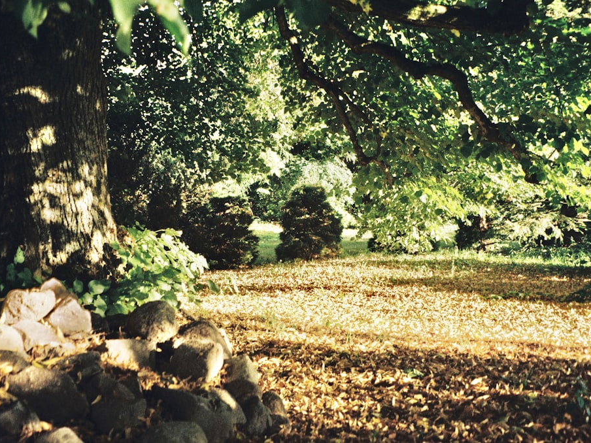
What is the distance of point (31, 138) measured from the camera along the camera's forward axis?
3.80m

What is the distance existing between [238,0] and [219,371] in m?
6.62

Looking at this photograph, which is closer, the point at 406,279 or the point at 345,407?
the point at 345,407

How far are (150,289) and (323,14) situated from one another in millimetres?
3144

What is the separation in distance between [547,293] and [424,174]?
170 inches

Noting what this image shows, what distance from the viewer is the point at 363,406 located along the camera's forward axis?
387 cm

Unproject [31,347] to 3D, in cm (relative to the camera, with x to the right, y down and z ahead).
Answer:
(-155, 74, 295)

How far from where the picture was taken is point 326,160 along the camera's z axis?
2101 centimetres

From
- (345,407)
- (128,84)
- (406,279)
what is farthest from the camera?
(406,279)

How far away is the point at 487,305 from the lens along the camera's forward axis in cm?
874

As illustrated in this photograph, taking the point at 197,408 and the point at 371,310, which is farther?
the point at 371,310

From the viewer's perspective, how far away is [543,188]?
9903 millimetres

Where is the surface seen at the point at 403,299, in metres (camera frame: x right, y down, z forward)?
(1.95, 1.41, 9.20)

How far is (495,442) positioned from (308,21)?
300cm

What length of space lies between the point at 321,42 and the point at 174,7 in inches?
250

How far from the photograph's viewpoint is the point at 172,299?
420 cm

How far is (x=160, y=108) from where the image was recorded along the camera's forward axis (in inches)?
366

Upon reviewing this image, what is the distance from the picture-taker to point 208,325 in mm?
3742

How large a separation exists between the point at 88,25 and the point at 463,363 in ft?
14.8

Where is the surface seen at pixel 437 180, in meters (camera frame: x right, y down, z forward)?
(2.38, -0.68, 8.54)

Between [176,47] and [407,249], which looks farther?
[407,249]

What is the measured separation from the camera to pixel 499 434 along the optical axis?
3426 millimetres

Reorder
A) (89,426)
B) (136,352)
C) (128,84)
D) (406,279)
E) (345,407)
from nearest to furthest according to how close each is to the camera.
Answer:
(89,426), (136,352), (345,407), (128,84), (406,279)
